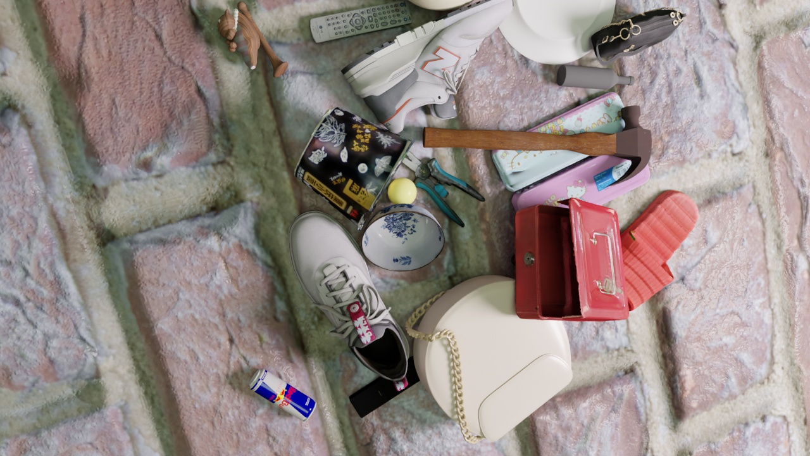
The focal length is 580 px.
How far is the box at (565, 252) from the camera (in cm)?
78.1
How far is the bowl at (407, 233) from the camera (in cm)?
79.3
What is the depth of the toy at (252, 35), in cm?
73.8
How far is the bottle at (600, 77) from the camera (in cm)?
83.6
